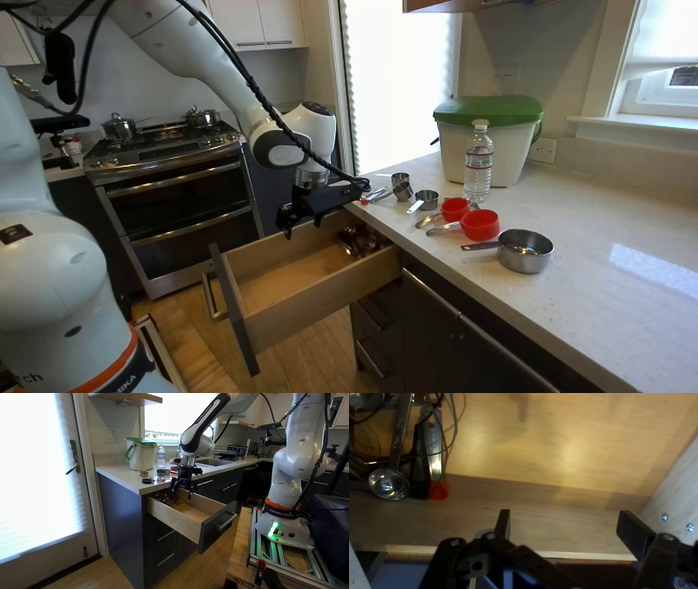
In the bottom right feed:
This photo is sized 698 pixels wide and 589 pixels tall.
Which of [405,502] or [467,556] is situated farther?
[405,502]

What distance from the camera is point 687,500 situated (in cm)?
25.2

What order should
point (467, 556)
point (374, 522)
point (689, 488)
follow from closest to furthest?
1. point (467, 556)
2. point (374, 522)
3. point (689, 488)

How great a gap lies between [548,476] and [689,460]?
0.181 m

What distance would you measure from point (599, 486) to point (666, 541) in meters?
0.180

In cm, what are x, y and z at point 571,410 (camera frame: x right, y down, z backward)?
(5.1, -8.9, -22.0)

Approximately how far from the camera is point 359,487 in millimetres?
232

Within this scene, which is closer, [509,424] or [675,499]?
[509,424]

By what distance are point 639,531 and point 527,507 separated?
163mm

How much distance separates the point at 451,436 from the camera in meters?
0.225

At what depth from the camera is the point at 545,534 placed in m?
0.241

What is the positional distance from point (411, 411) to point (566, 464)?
0.183 m

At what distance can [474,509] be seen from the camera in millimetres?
256

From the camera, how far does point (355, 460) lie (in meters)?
0.214

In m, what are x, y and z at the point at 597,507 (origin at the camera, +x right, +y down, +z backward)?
(0.110, 0.025, -0.306)

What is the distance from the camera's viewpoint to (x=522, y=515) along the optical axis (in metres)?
0.261

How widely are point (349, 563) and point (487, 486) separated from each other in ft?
0.505

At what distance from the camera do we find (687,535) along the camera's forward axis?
9.71 inches

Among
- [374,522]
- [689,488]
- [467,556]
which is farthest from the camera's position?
[689,488]

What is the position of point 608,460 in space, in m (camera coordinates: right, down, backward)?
(0.108, -0.041, -0.261)

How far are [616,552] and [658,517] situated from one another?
104 millimetres

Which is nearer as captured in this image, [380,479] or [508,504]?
[380,479]

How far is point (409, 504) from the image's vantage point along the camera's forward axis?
242mm
